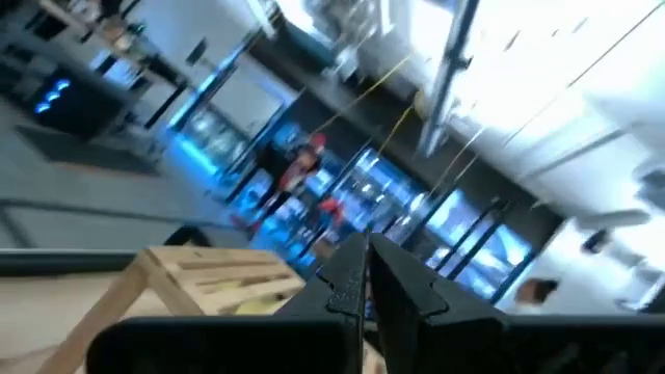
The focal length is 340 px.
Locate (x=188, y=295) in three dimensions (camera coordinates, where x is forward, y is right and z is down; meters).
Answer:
(0.255, -0.112, 0.080)

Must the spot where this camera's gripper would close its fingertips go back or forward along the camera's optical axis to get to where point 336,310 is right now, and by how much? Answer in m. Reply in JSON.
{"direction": "back", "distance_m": 0.050}

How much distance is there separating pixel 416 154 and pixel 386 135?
46.3 centimetres

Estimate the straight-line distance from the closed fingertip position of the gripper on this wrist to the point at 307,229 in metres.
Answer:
4.145

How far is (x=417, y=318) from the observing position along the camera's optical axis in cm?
6.1

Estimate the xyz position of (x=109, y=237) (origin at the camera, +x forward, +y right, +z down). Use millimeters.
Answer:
(2248, -1527, 319)

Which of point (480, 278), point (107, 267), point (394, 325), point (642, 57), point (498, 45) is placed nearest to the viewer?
point (394, 325)

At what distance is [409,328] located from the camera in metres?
0.065

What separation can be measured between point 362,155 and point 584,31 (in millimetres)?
2629

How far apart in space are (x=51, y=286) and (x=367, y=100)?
438.8 cm

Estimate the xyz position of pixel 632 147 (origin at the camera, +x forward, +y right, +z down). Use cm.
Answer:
(279.4, 249.3, -36.3)

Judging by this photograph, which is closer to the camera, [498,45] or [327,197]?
[498,45]

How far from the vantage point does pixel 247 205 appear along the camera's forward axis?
4.258 meters

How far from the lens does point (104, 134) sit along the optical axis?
3.651 meters

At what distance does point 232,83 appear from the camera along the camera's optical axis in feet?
14.728

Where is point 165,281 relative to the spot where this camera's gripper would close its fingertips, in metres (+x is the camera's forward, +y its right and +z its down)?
(0.150, -0.142, 0.052)

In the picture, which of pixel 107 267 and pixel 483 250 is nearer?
pixel 107 267

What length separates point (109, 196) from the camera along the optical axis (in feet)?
8.777

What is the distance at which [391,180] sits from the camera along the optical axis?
14.235 feet

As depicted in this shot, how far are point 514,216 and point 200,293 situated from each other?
459.3 centimetres

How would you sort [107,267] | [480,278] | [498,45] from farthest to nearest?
[480,278] → [498,45] → [107,267]

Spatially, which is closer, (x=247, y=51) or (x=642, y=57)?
(x=642, y=57)

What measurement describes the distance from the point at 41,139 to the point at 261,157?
2.206 metres

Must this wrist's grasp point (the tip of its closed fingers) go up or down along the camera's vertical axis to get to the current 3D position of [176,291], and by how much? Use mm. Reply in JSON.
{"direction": "down", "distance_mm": 59}

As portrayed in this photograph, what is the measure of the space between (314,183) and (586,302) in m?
3.452

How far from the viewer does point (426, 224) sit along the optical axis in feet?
13.851

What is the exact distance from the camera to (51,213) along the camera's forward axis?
204.6cm
